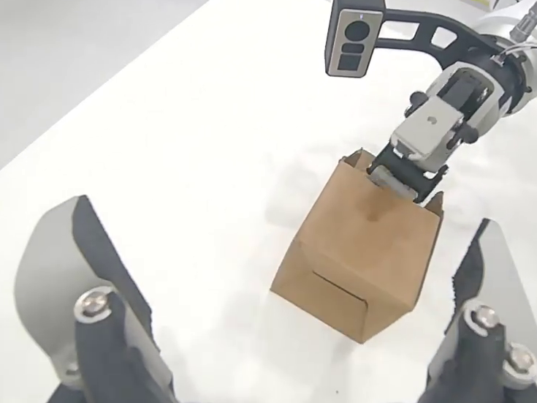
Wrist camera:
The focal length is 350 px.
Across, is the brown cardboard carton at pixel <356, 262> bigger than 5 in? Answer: No
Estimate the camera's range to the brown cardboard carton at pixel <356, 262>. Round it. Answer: 0.20 m
